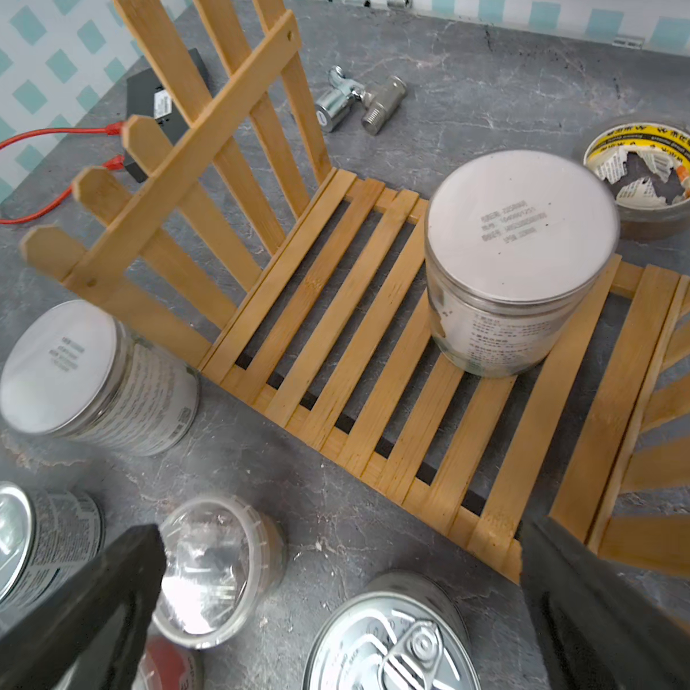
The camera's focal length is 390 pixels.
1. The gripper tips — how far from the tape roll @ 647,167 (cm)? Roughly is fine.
36 cm
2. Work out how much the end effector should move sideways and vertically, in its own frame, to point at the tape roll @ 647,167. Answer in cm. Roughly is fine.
right: 24 cm / up: 6 cm
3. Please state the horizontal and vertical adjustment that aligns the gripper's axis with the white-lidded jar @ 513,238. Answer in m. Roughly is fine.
right: 0.08 m / up: 0.04 m
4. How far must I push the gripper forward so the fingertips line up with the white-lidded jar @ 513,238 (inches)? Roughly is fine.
5 in
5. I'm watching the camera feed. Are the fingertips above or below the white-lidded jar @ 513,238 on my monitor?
below
